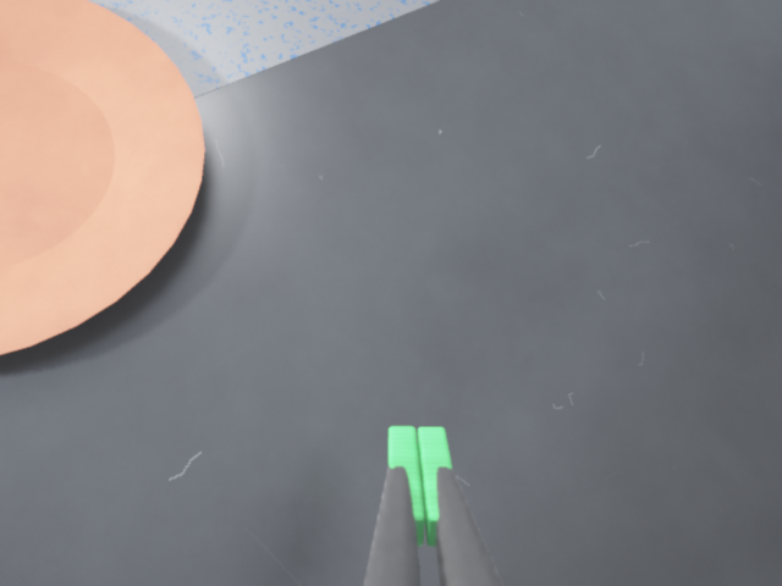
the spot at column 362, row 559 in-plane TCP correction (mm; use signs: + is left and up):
+21, -116
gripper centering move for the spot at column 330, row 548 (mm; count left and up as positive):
+37, -110
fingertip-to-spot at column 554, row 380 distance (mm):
182
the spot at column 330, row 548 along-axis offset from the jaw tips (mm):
72
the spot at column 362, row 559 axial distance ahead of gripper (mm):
71
